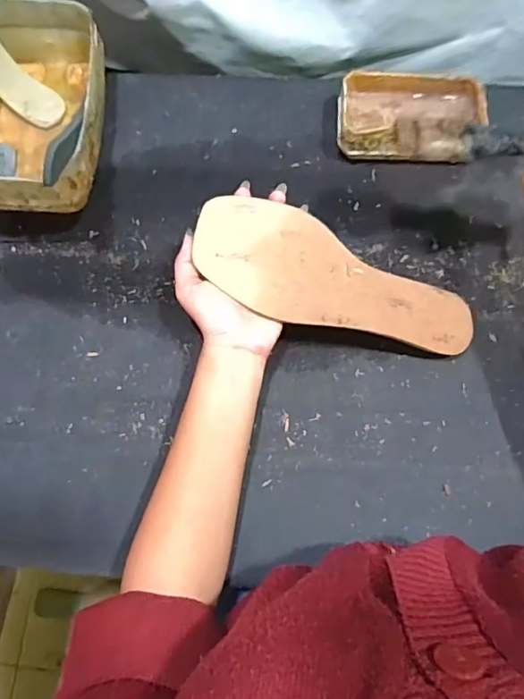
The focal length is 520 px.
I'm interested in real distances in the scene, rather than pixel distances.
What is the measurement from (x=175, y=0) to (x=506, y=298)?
0.501 metres

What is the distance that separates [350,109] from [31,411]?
0.398m

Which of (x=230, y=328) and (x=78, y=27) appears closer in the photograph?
(x=230, y=328)

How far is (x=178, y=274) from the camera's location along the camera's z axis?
40.4 cm

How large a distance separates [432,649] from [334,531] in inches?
7.17

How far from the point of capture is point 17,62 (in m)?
0.500

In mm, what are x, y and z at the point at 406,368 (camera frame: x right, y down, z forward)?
(122, 16, 441)

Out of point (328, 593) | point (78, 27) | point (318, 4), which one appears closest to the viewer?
point (328, 593)

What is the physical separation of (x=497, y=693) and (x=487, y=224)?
0.396 metres

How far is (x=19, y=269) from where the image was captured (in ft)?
1.634

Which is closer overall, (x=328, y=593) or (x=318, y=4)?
(x=328, y=593)

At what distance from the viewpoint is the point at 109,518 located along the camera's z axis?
0.415m

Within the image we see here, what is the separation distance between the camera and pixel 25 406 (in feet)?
1.454

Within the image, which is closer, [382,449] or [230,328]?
[230,328]

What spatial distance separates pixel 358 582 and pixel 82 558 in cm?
22.5

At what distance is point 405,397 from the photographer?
435 mm

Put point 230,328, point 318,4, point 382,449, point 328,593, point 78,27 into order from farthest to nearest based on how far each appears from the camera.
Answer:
1. point 318,4
2. point 78,27
3. point 382,449
4. point 230,328
5. point 328,593

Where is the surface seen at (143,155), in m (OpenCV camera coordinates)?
(-0.112, -0.184, 0.493)

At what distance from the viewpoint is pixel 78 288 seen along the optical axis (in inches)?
18.94

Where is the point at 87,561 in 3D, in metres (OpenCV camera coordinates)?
(-0.135, 0.165, 0.403)

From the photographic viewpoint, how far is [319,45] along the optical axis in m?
0.676

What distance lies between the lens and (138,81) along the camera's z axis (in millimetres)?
518

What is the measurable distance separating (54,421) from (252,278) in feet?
0.677
